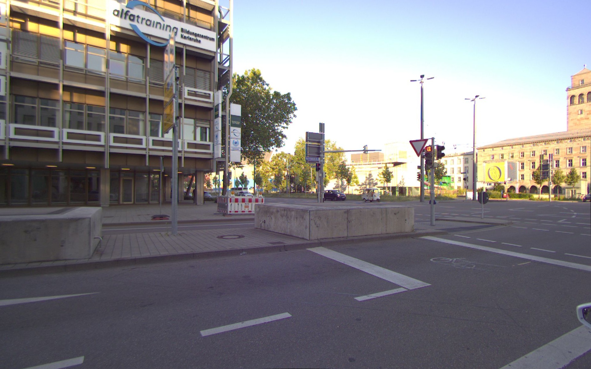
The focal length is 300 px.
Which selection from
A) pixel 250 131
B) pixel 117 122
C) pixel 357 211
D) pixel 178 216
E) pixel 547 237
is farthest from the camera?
pixel 250 131

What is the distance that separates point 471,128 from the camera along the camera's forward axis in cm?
4417

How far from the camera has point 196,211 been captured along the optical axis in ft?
61.1

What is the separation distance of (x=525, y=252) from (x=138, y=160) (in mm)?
23649

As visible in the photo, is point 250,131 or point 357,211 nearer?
point 357,211

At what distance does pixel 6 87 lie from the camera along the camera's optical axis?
724 inches

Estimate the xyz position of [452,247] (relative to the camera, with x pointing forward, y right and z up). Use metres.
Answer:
(7.40, 3.77, -1.41)

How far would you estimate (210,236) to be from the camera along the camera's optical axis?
8138 mm

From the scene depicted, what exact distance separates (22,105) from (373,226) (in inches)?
1057

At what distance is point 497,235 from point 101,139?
905 inches

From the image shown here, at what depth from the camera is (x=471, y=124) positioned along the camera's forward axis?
44.0 metres

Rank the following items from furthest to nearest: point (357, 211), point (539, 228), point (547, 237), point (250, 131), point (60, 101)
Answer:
point (250, 131) → point (60, 101) → point (539, 228) → point (547, 237) → point (357, 211)

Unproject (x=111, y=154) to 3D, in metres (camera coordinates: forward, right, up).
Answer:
(21.85, -13.43, 2.26)

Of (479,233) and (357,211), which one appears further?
(479,233)

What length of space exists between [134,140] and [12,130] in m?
6.72

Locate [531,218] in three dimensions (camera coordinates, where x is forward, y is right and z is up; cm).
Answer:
(1440, 1112, -146)

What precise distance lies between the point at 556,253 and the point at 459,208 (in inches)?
618

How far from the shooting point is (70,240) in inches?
205

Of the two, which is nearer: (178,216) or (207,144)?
(178,216)

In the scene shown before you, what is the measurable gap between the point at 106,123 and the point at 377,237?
2438cm

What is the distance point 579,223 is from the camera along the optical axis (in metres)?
12.6

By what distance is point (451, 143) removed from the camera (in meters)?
40.9

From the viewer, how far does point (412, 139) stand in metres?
13.4
